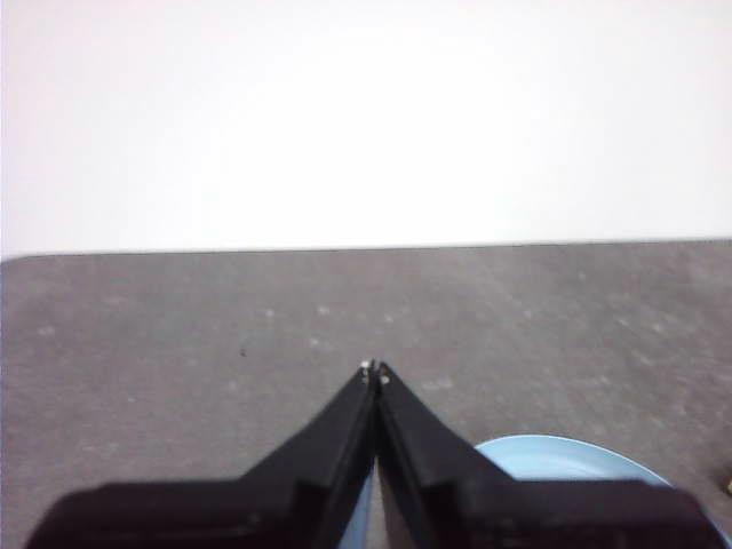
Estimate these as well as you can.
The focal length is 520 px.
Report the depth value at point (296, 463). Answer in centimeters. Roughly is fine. 8 centimeters
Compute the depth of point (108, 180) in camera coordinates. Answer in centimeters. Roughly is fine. 72 centimeters
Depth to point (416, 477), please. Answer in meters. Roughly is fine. 0.08 meters
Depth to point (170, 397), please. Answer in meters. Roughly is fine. 0.47 meters
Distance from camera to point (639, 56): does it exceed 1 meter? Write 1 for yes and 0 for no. 0
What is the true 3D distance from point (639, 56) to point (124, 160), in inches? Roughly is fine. 30 inches
